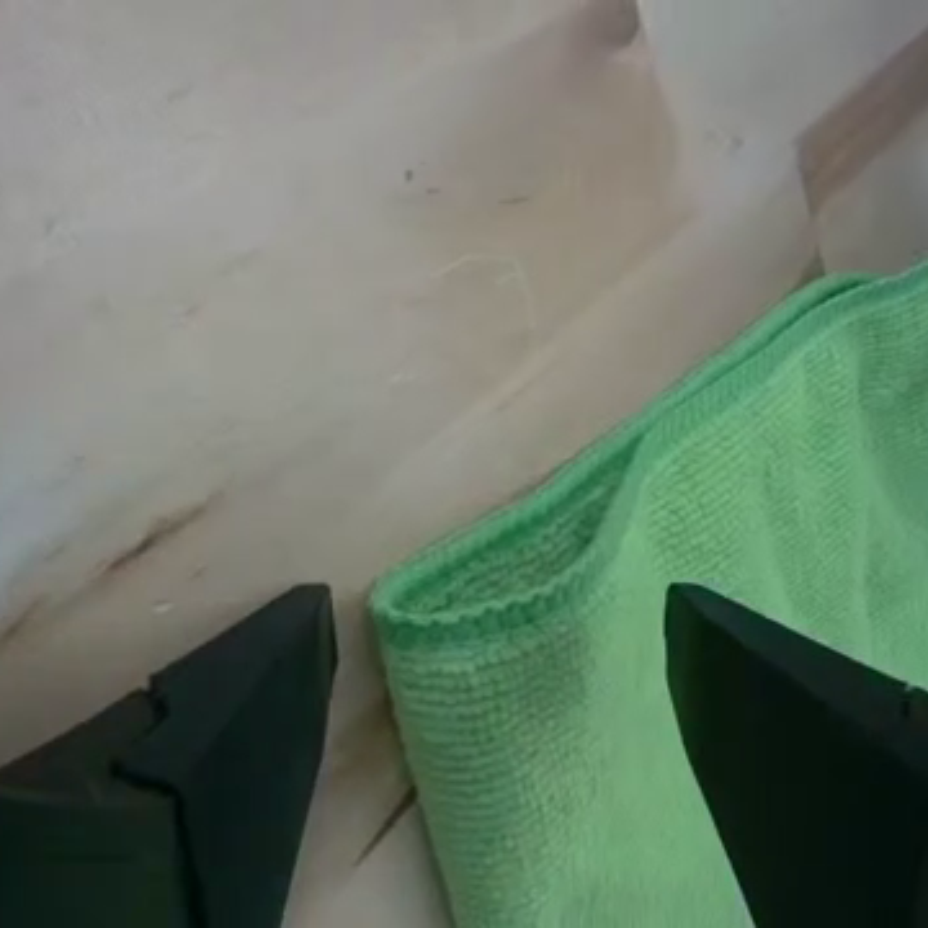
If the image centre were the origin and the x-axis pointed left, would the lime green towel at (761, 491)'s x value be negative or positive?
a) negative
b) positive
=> a) negative
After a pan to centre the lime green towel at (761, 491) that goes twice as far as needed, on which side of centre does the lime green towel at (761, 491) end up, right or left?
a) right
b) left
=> b) left
